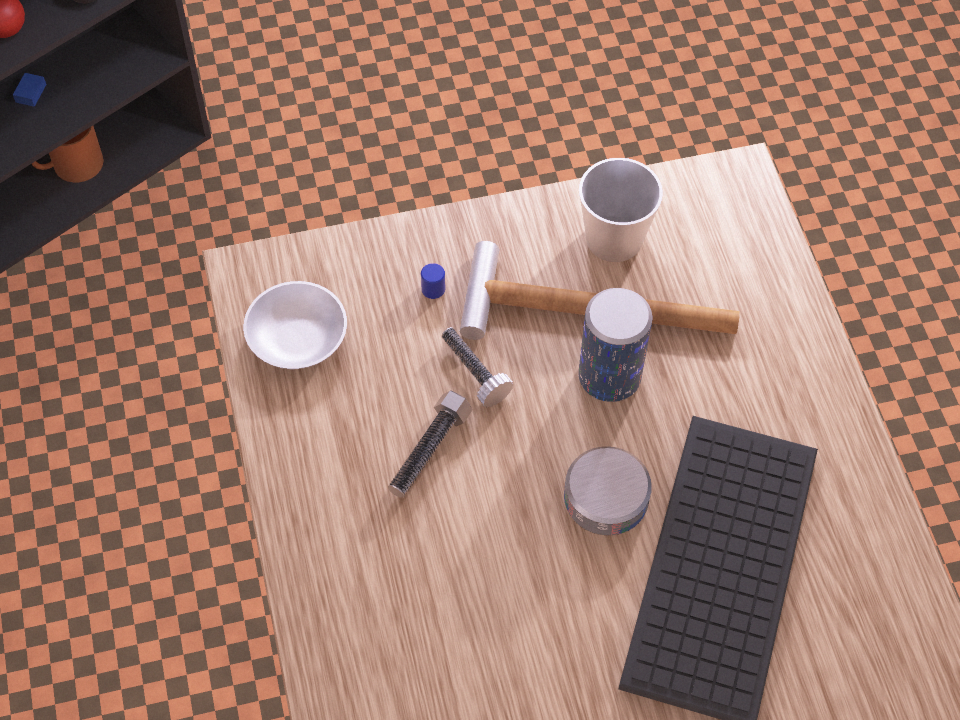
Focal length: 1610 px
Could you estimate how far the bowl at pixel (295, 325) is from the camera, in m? 1.71 m.
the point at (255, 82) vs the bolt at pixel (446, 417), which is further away The point at (255, 82).
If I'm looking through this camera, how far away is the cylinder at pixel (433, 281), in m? 1.71 m.
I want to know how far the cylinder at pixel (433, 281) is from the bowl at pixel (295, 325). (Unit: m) 0.15 m.
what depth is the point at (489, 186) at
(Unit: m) 2.95 m.
